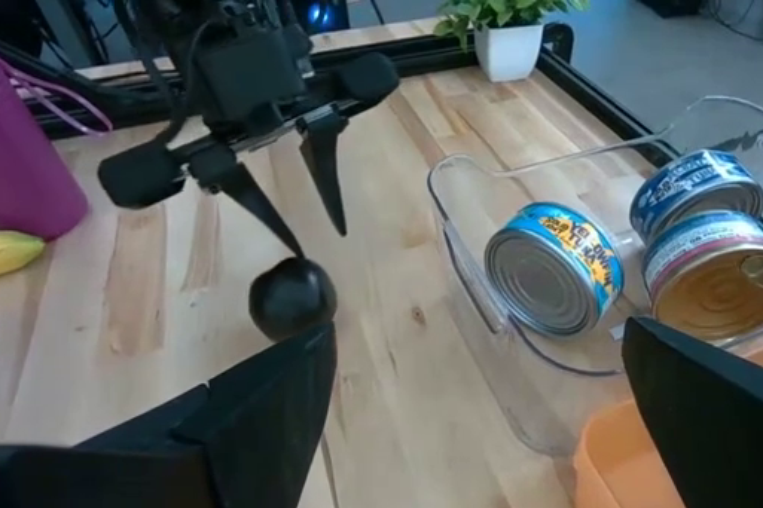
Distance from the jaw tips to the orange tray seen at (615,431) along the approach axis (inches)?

about 3.8 in

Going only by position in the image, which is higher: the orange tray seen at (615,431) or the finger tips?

the finger tips

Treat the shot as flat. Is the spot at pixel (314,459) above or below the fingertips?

below

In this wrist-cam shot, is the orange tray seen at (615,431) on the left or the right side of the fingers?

right

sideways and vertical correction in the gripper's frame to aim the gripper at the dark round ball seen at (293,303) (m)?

0.105 m left and 0.073 m down

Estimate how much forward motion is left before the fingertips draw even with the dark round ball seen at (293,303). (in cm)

about 17.7 cm

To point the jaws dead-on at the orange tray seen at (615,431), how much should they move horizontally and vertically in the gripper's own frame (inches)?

2.8 in right and 4.1 in down

